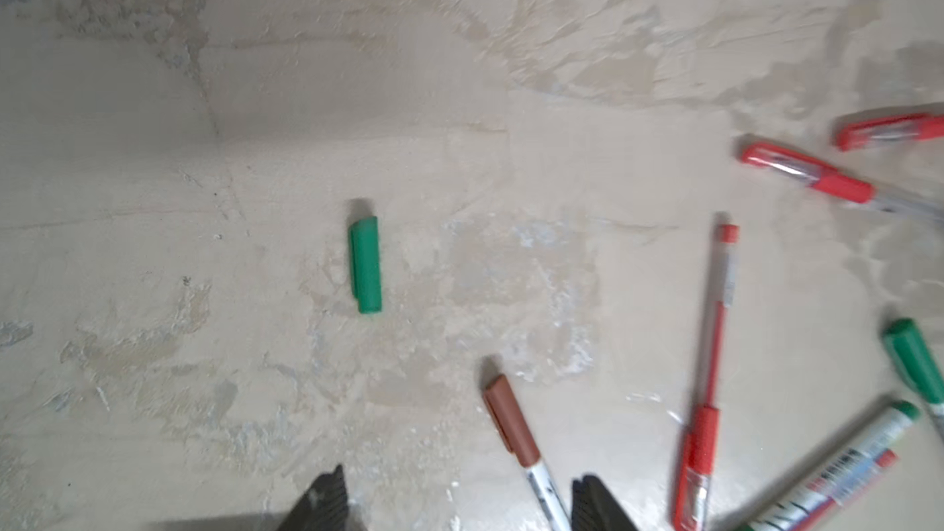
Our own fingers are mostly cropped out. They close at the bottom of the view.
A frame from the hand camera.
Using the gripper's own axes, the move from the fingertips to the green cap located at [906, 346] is 21.5 centimetres right, 5.1 centimetres down and 11.2 centimetres forward.
